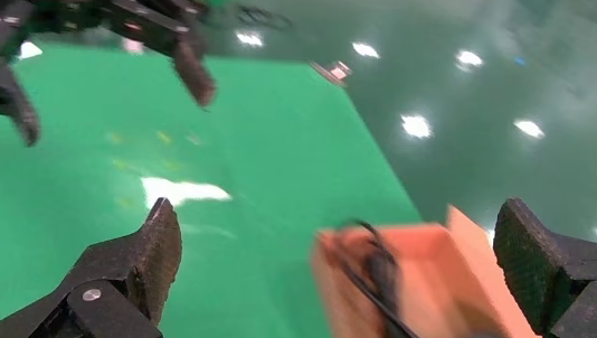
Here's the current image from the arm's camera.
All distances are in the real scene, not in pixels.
(1) Give an estimate of the distance between the point at (411, 285) and the point at (253, 247).
Solution: 0.203 meters
(2) Is the point at (257, 189) nearer the camera than the point at (304, 291) is? Yes or no?
Solution: no
(3) Tell me how far into the scene the point at (306, 279) sits, measured from the camera.
Solution: 0.579 meters
(4) Let me know the depth of the point at (485, 278).
Solution: 0.571 meters
(5) Compute the depth of the point at (411, 285) in camera coordinates.
Solution: 0.602 meters
